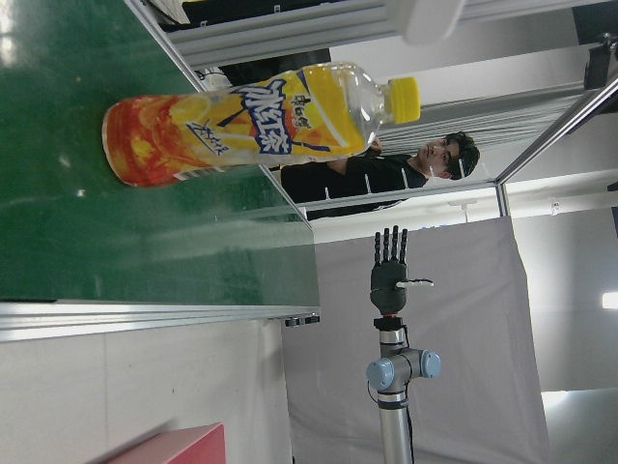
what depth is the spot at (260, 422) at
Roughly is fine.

133 cm.

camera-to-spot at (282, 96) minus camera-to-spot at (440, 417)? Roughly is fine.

-134 cm.

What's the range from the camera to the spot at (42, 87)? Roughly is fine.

25 cm.

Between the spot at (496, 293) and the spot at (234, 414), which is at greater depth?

The spot at (496, 293).

